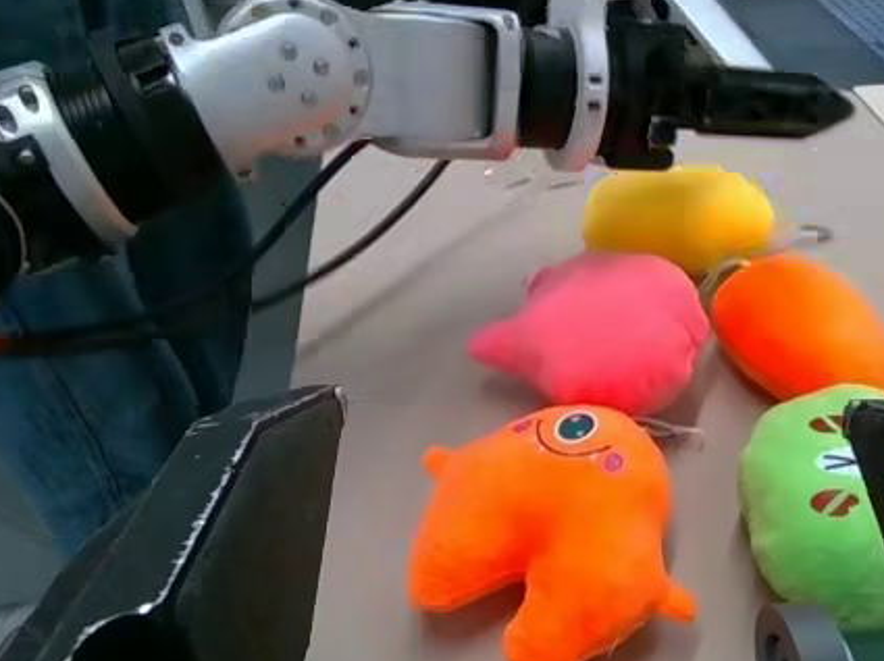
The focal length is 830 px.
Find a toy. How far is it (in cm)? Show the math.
Pixel: (554, 501)
Edge pixels: (410, 596), (668, 503)
Size in pixels = √((668 - 410)² + (596 - 503)²) = 274 px
True size ≈ 9.3 cm
Depth = focal length · true size / size in pixels = 830 · 9.3 / 274 = 28.2 cm
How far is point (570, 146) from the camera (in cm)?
34.1
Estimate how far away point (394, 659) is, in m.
0.27
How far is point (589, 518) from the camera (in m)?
0.27
